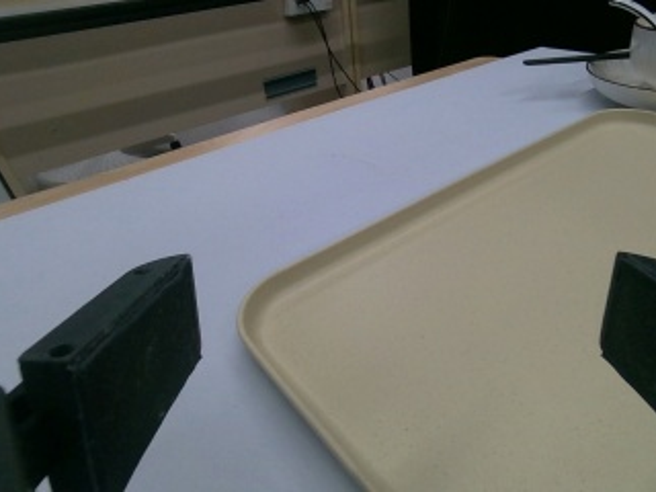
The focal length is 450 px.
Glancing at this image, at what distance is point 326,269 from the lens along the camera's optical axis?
0.806ft

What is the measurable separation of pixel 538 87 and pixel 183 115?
1.105 m

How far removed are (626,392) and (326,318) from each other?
5.03 inches

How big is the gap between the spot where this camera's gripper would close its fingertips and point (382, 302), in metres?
0.111

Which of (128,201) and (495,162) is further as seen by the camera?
(128,201)

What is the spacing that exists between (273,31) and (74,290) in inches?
50.76

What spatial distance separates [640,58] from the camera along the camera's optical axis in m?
0.367

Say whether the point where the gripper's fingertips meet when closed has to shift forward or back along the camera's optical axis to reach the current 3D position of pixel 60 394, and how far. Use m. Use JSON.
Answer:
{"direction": "back", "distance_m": 0.055}

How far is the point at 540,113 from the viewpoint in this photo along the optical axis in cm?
41.5

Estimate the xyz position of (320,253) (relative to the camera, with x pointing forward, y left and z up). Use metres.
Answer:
(0.245, 0.004, -0.004)

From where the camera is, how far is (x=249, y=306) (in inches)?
8.56

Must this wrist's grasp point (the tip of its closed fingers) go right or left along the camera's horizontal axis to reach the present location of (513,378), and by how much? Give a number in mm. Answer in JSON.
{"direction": "right", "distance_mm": 59}

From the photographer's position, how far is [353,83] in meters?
1.553

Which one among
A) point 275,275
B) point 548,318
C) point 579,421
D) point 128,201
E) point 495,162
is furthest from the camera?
point 128,201

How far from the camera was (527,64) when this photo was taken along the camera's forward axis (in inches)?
20.31

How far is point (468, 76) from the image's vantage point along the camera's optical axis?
548mm

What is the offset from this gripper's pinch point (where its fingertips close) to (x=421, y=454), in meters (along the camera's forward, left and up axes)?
(0.042, -0.017, -0.066)

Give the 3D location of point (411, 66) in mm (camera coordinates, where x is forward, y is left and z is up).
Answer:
(1614, -305, 657)

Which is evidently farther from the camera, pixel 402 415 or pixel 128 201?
pixel 128 201

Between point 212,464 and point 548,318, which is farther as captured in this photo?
point 548,318

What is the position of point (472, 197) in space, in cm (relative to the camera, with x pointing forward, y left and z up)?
(29.4, -9.7, 3.2)

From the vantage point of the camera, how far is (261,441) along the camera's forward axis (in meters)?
0.169

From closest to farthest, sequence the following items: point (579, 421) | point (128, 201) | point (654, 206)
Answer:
1. point (579, 421)
2. point (654, 206)
3. point (128, 201)

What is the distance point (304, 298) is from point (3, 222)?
0.890ft

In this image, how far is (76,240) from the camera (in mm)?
315

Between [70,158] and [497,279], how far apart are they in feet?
4.324

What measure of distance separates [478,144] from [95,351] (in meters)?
0.362
